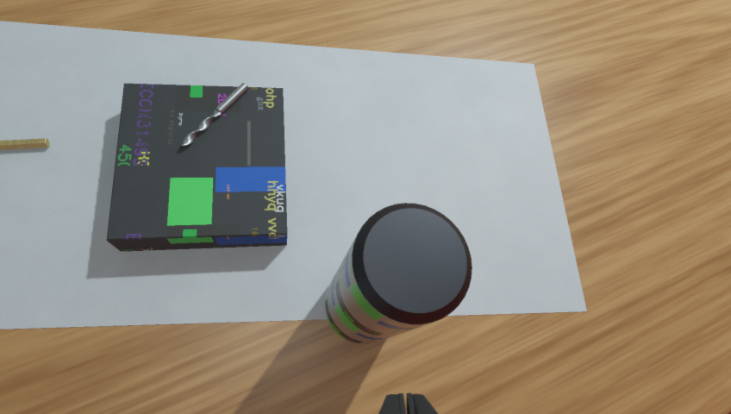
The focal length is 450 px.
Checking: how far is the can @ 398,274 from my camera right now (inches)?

About 7.2 in.

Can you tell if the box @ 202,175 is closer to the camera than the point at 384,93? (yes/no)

yes

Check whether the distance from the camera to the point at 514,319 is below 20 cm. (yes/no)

no

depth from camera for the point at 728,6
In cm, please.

I'd say 49.9 cm.

